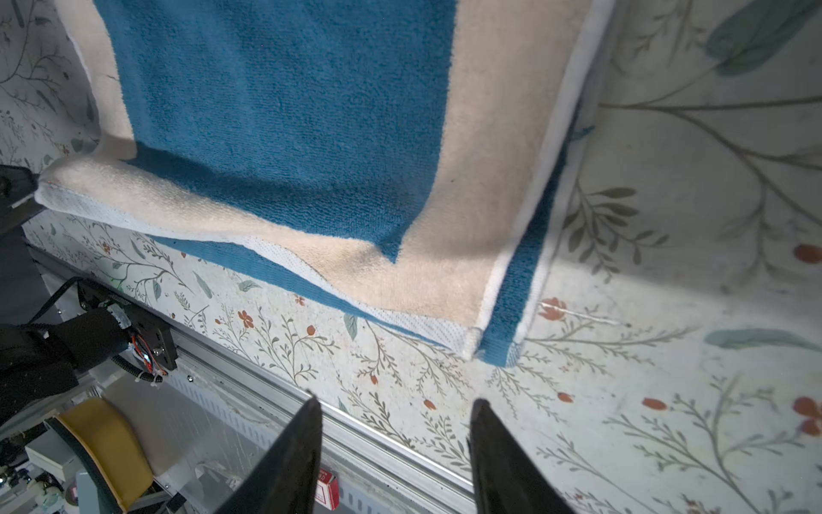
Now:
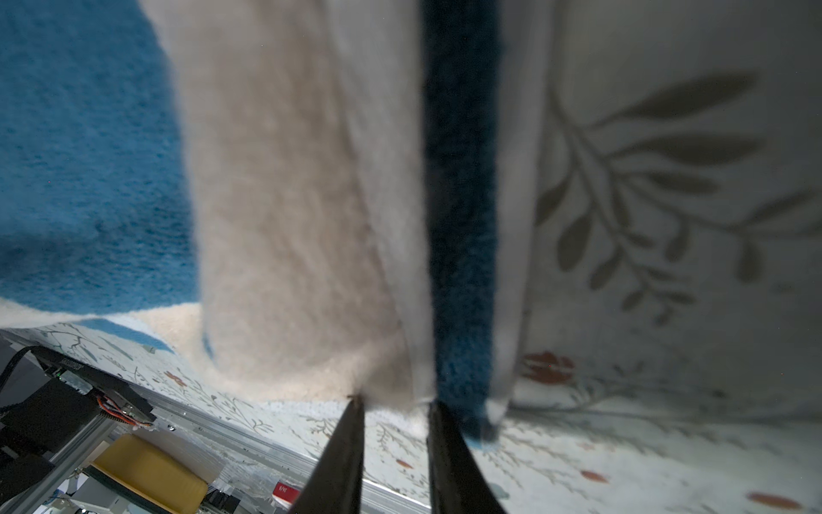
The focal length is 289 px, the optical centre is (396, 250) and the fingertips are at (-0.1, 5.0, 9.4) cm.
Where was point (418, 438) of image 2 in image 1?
[455, 370]
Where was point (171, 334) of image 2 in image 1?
[322, 260]
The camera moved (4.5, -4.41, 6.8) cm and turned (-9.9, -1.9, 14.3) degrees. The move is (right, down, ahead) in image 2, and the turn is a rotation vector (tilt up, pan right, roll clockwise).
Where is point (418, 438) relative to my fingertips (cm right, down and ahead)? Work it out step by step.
Same point in image 1: (455, 370)
Lens distortion: small
Corrected for the turn = (455, 370) rotated by (9.9, 1.9, -14.3) degrees = (483, 298)
Disparity in y = 298 - 438 = -140 px
Pixels from centre = 298 - 250 = 48 px
Depth = (focal length * move down - pixels from centre * move ahead) / disparity = (289 * (-4.41) - 48 * 6.8) / (-140) = (-1274.49 - 326.4) / (-140) = -1600.89 / (-140) = 11.4 cm
Right of the camera ≈ 0.9 cm
Down from the camera ≈ 7.0 cm
Offset = (right, down, depth) - fingertips = (0.9, 7.0, 11.4) - (-0.1, 5.0, 9.4) = (1.0, 2.0, 2.0) cm
If I closed now, would that point be between the fingertips? no
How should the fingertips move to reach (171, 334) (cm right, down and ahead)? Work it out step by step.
Same point in image 1: (322, 260)
Lens distortion: small
Corrected for the turn = (322, 260) rotated by (9.9, 1.9, -14.3) degrees = (330, 227)
Disparity in x = 330 - 171 = 159 px
Pixels from centre = 330 - 396 = -66 px
Depth = (focal length * move right - pixels from centre * move ahead) / disparity = (289 * 4.5 - (-66) * 6.8) / 159 = (1300.5 - (-448.8)) / 159 = 1749.3 / 159 = 11.0 cm
Right of the camera ≈ -8.6 cm
Down from the camera ≈ 3.0 cm
Offset = (right, down, depth) - fingertips = (-8.6, 3.0, 11.0) - (-0.1, 5.0, 9.4) = (-8.5, -2.0, 1.6) cm
If I closed now, would that point be between the fingertips? no
